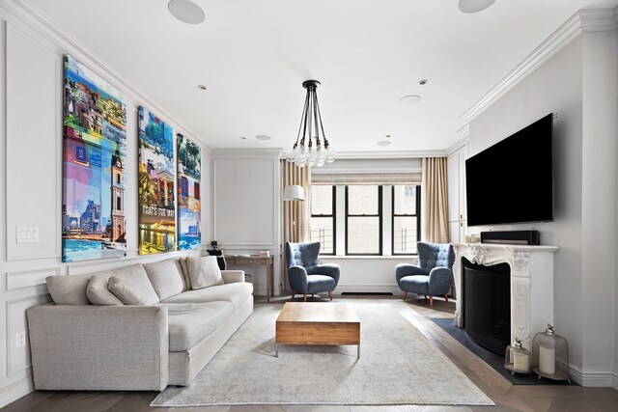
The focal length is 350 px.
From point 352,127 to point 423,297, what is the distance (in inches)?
126

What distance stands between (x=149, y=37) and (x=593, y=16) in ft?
10.8

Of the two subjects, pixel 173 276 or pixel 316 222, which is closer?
pixel 173 276

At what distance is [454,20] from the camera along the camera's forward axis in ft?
8.23

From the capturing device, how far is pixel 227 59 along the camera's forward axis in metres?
3.08

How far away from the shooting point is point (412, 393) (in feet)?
8.09

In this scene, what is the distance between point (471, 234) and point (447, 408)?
8.21 feet

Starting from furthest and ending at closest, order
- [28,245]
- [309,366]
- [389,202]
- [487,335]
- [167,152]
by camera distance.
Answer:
[389,202]
[167,152]
[487,335]
[309,366]
[28,245]

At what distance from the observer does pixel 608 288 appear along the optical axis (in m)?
2.52

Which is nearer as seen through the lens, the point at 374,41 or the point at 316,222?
the point at 374,41

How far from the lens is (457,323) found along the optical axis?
4.25 meters

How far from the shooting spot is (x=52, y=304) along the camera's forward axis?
2574mm

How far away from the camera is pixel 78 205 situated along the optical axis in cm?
288

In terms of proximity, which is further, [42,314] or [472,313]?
[472,313]

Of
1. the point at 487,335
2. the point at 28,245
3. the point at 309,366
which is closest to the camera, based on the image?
the point at 28,245

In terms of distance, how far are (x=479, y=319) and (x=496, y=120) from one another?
2158 mm

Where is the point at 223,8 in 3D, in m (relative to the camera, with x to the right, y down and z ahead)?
(-0.58, -1.35, 2.38)

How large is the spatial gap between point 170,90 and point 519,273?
150 inches

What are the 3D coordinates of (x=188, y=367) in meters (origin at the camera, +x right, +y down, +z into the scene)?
(-0.88, 1.18, 2.56)

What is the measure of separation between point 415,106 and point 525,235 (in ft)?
6.38

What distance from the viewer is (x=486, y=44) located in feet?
9.33

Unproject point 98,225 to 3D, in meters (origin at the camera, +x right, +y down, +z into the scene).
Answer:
(-1.89, 0.17, 3.12)

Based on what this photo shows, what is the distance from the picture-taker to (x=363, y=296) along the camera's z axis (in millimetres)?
6191
